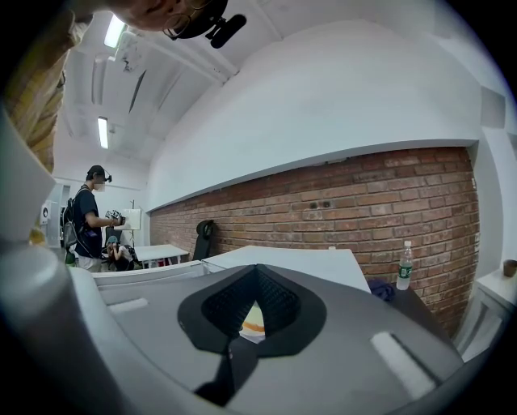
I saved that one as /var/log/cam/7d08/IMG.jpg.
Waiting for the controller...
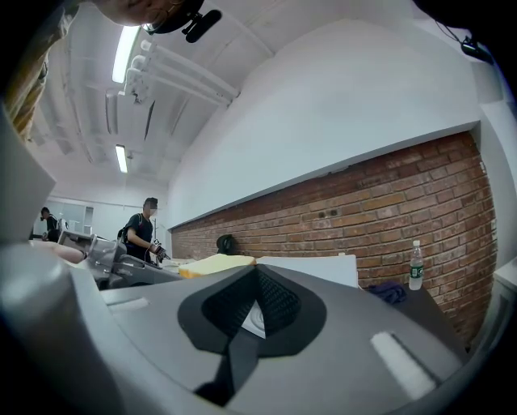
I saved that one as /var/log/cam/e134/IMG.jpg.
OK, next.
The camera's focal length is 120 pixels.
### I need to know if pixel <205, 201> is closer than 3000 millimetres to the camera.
Yes

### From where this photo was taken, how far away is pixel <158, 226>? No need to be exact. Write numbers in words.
Three thousand one hundred sixty-nine millimetres

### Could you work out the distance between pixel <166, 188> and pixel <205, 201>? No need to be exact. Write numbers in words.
Three thousand three hundred twenty millimetres

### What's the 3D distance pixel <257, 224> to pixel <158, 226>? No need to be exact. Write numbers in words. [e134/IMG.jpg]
Three thousand eight hundred forty-three millimetres

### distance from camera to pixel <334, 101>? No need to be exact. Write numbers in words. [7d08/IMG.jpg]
Four hundred seventy-five millimetres

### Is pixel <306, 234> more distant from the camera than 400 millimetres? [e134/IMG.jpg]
Yes

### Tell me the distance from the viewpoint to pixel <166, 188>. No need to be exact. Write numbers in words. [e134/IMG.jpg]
Three thousand five hundred fifty millimetres

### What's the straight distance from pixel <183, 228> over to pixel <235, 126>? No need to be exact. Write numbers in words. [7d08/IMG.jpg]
One thousand three hundred ninety-six millimetres

